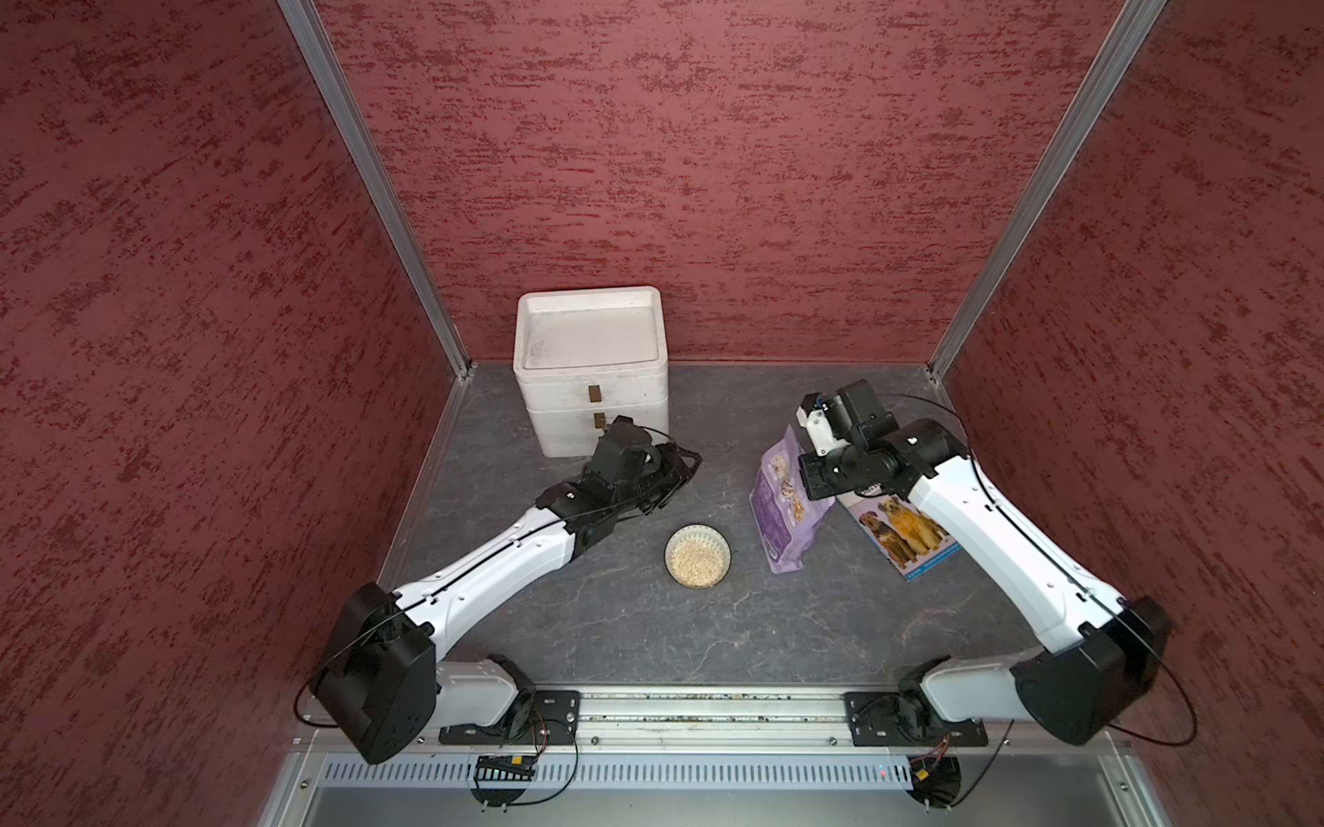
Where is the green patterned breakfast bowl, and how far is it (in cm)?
(696, 555), 86.6 cm
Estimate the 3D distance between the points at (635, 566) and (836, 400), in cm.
50.0
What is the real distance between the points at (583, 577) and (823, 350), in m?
0.780
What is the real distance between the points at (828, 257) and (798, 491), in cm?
51.6
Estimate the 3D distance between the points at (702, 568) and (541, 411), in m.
0.412
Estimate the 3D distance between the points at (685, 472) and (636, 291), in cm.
42.1
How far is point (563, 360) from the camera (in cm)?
90.2
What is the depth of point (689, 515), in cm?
97.5
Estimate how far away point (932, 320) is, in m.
1.168
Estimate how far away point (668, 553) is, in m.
0.871
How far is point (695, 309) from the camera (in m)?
1.138
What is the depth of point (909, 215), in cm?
96.8
